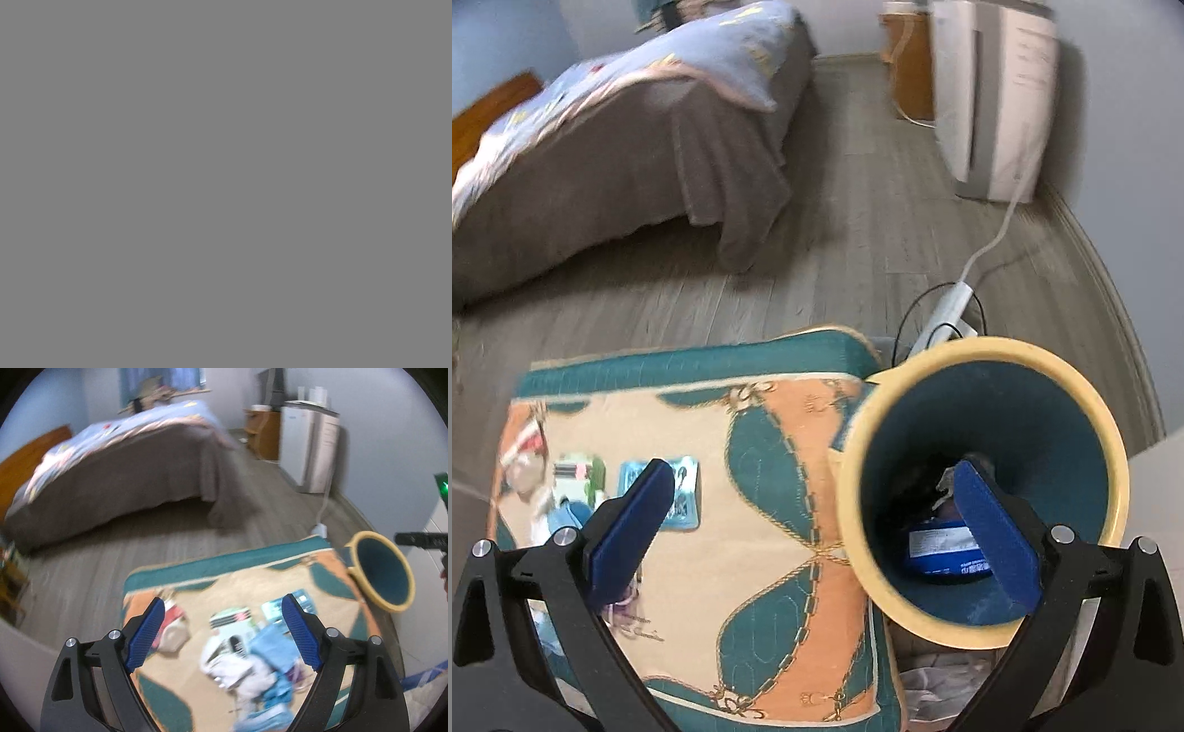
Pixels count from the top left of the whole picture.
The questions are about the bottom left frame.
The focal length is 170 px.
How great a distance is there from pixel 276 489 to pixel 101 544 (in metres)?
1.138

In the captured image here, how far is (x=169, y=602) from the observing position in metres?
0.311

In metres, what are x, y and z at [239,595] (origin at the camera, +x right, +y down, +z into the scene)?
(0.031, 0.083, 0.331)

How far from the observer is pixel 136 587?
1.117ft

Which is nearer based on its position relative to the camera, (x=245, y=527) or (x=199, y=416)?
(x=199, y=416)

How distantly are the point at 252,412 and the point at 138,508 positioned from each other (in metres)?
1.375

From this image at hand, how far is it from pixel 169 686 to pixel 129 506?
0.773 meters

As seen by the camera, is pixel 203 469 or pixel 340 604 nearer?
pixel 340 604

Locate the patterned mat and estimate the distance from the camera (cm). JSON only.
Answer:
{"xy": [252, 580], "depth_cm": 34.6}

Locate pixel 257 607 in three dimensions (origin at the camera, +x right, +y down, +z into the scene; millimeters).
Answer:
(63, 103, 311)

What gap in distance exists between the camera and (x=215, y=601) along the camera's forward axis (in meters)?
0.324

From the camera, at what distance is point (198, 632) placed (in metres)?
0.286

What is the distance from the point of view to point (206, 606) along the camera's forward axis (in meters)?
0.319

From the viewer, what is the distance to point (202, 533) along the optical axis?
79.7cm

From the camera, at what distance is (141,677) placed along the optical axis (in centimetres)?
22.1

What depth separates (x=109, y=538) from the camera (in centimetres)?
81.9

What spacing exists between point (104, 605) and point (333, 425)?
58.90 inches

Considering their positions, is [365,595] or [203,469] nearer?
[365,595]
